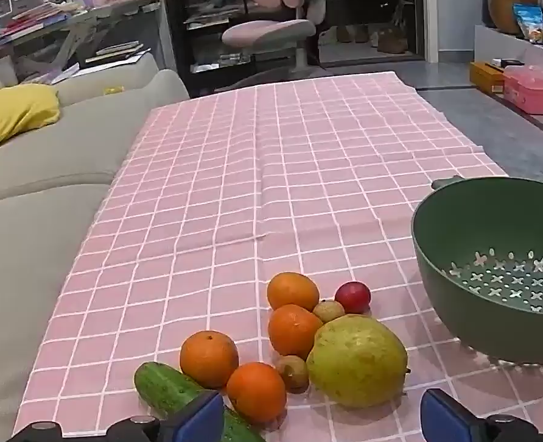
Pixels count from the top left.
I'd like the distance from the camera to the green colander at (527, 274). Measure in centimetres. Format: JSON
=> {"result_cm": 39}
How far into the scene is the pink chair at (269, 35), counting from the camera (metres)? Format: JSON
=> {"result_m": 2.14}
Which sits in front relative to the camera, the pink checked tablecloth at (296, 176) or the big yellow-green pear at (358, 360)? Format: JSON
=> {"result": "big yellow-green pear"}
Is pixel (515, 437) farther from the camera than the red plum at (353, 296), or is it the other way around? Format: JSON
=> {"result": "red plum at (353, 296)"}
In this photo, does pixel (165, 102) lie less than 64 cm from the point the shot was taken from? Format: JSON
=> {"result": false}
